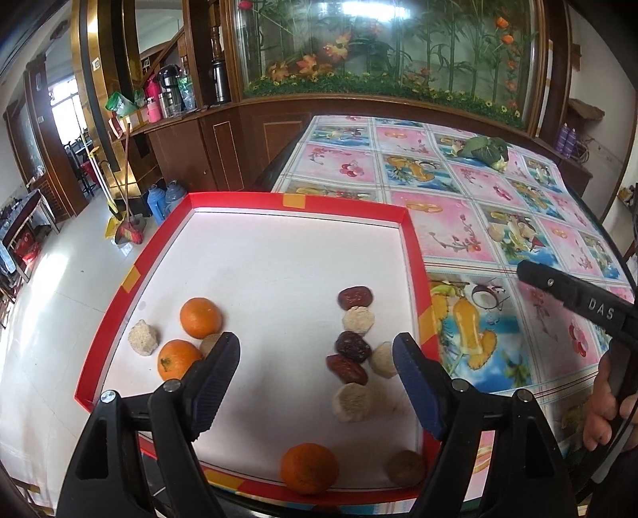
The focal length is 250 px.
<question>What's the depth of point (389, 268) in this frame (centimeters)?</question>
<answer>approx. 22cm</answer>
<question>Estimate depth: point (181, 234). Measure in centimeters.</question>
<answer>approx. 25cm</answer>
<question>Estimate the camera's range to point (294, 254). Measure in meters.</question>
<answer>approx. 0.23m</answer>
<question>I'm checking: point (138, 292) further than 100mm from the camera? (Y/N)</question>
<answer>Y</answer>
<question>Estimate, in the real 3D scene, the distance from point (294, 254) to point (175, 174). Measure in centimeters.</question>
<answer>approx. 153cm</answer>
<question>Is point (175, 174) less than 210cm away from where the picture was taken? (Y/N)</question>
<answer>Y</answer>
